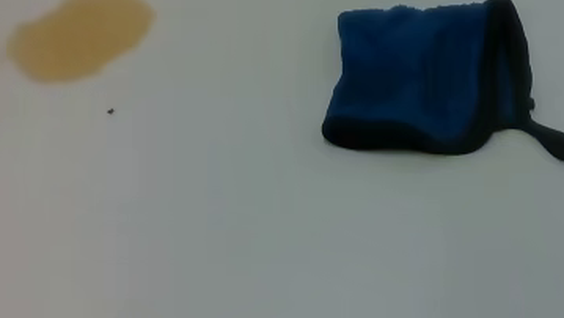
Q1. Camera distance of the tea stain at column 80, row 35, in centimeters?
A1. Seen from the camera, the tea stain at column 80, row 35 lies at a depth of 61.9 cm.

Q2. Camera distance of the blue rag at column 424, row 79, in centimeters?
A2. Seen from the camera, the blue rag at column 424, row 79 lies at a depth of 57.4 cm.

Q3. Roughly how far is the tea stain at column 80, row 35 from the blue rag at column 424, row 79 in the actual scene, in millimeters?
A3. The direct distance between the tea stain at column 80, row 35 and the blue rag at column 424, row 79 works out to 227 mm.

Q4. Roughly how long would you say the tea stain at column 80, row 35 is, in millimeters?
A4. The true length of the tea stain at column 80, row 35, not its pixel size, is 90 mm.

